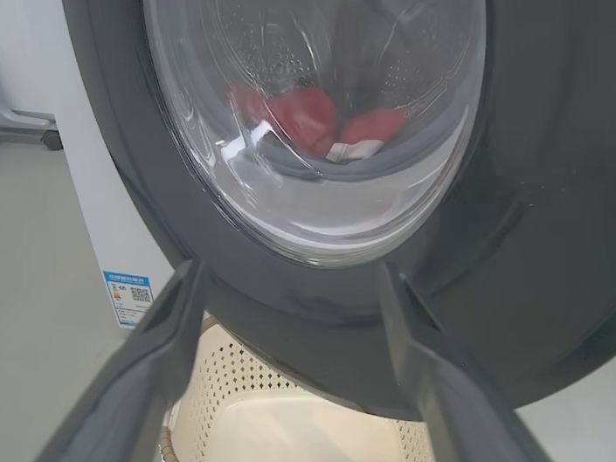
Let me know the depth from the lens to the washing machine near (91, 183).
19.6 inches
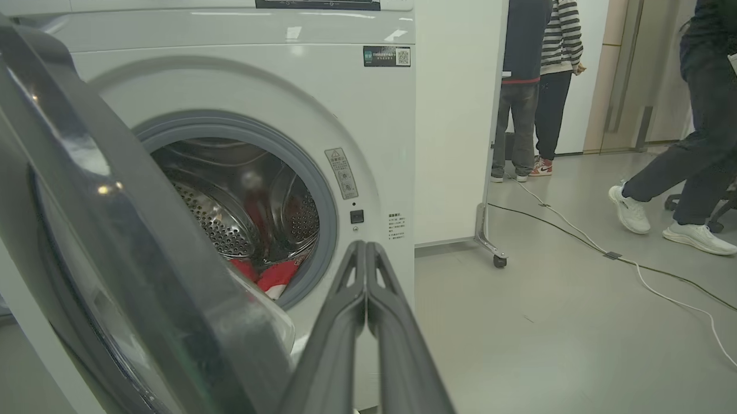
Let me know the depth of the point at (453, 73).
39.4 inches
